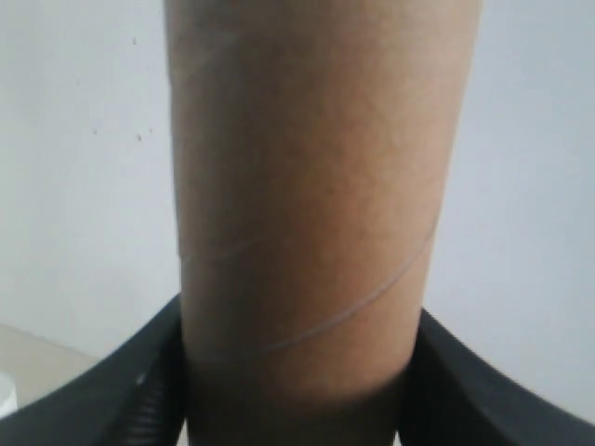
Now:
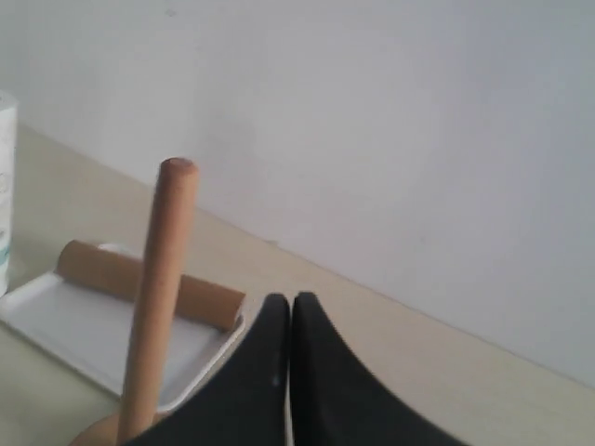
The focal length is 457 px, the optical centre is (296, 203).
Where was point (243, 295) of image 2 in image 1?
out of view
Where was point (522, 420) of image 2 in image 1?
out of view
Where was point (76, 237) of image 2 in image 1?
out of view
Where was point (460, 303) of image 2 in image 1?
out of view
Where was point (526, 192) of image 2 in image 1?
out of view
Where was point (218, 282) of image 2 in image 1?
out of view
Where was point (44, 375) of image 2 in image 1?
out of view
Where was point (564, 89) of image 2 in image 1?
out of view
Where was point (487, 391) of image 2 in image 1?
out of view
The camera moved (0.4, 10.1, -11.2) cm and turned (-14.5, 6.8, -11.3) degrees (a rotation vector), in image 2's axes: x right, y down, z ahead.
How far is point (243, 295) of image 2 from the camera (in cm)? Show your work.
In image 1: out of view, so can't triangulate
Estimated depth: about 60.8 cm
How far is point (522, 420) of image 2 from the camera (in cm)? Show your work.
In image 1: out of view, so can't triangulate
Estimated depth: about 60.1 cm
